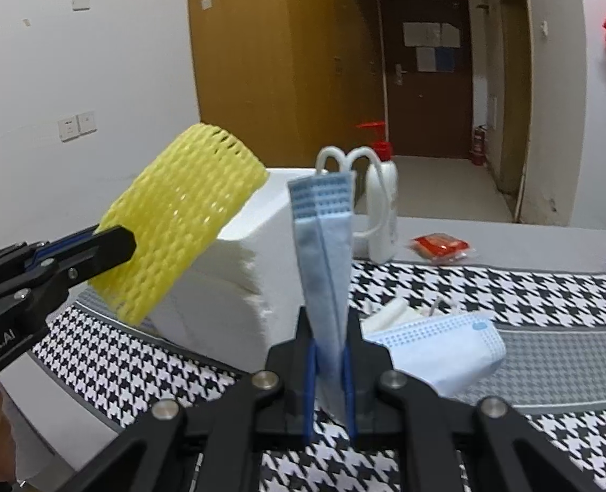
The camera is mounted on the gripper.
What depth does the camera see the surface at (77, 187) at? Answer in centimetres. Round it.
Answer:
104 centimetres
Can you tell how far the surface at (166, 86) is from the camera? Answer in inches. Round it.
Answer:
54 inches
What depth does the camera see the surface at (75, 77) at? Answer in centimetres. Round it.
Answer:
91 centimetres
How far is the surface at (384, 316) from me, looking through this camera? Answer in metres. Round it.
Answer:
0.30 metres
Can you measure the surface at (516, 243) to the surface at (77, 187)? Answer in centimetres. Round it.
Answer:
138 centimetres
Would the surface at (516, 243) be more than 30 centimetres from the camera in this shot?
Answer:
yes
